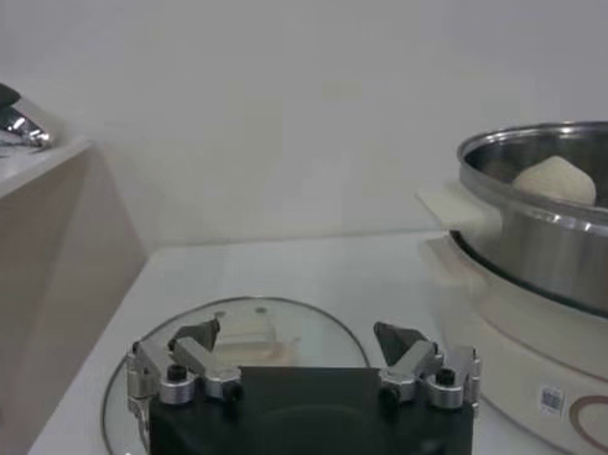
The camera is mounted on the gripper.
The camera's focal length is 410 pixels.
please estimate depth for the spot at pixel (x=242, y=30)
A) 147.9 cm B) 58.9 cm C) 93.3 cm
B

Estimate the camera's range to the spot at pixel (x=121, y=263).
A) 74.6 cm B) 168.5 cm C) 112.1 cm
A

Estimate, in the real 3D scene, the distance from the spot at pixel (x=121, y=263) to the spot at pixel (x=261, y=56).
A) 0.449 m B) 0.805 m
A

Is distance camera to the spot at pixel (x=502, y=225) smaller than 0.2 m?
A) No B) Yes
A

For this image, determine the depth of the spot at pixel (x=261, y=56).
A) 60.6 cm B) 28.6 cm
A

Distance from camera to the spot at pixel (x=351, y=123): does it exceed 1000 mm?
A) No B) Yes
A

